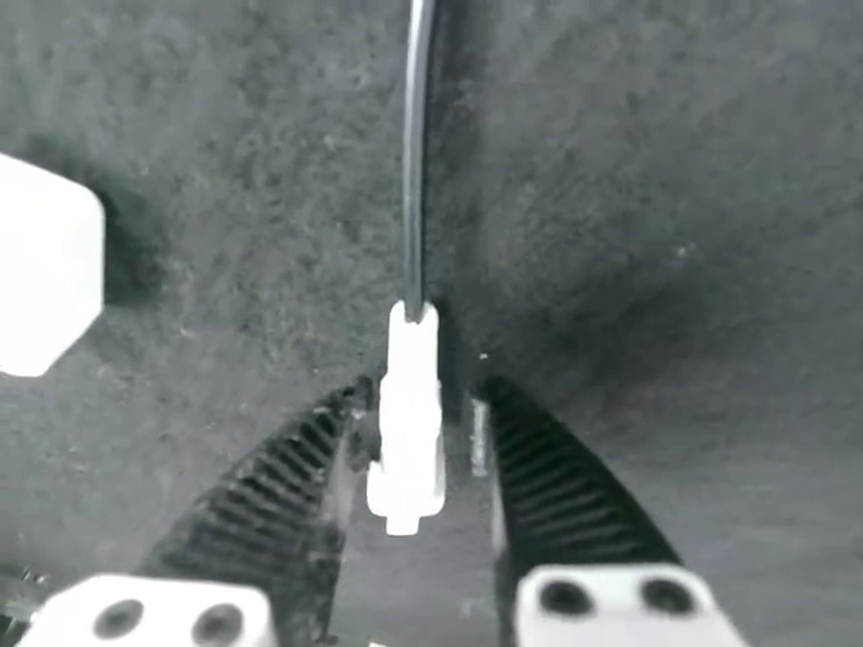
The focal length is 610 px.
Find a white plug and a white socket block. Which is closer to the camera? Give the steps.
White plug: at (406, 491), depth ~ 11.6 cm
White socket block: at (51, 216), depth ~ 9.4 cm
Depths: 9.4 < 11.6
Closer: white socket block
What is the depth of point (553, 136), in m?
0.086
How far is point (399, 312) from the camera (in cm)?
10.6
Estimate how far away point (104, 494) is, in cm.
16.3
